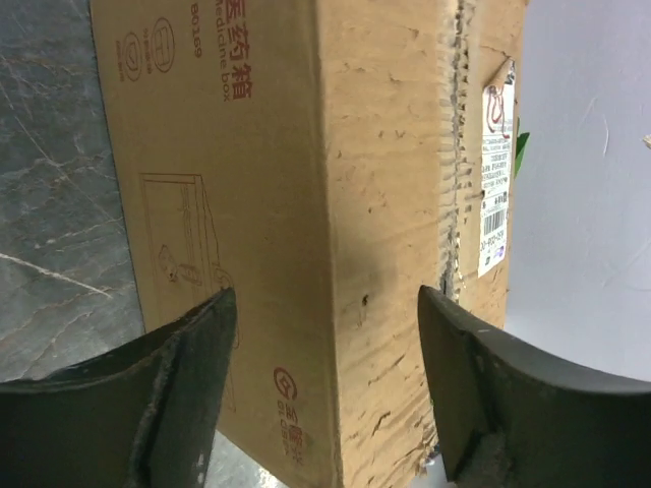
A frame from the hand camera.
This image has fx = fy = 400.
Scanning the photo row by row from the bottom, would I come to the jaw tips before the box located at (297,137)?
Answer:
Yes.
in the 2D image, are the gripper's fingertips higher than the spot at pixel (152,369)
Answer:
Yes.
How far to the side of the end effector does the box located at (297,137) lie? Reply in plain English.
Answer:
Roughly 0.009 metres to the left.
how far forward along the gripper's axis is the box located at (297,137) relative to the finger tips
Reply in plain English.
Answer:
Something like 0.032 metres.
